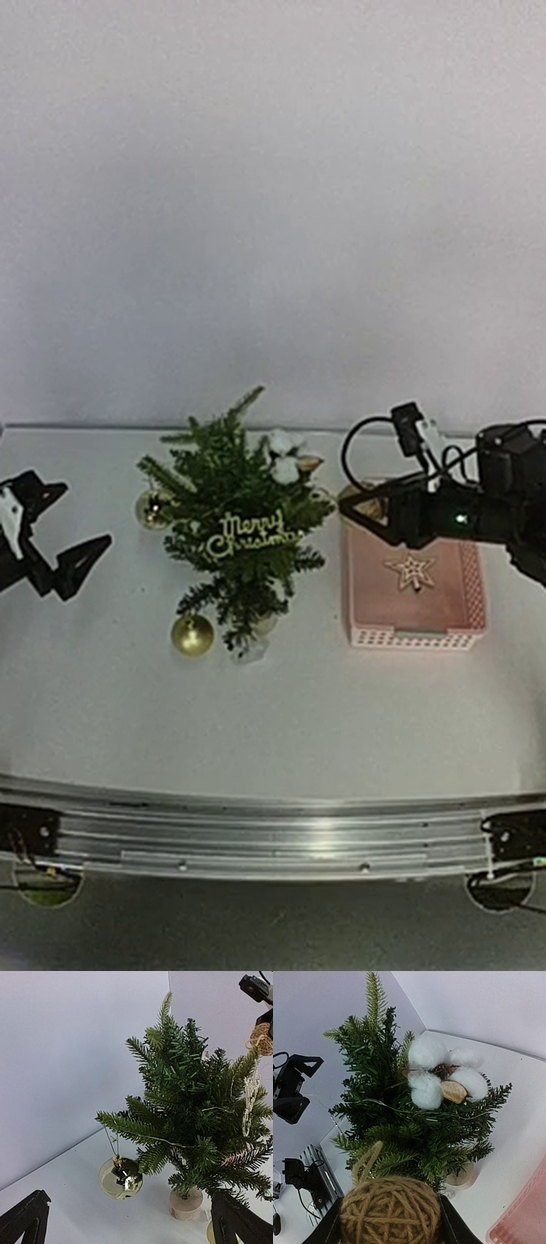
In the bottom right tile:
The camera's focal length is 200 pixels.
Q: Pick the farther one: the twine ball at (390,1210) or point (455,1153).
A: point (455,1153)
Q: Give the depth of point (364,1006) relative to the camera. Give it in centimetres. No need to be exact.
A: 66 centimetres
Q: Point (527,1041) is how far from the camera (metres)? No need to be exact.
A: 0.50 metres
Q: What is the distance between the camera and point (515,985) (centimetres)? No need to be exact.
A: 38 centimetres
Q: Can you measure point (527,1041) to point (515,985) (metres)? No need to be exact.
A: 0.18 metres
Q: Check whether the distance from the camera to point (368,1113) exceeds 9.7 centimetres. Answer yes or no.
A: yes
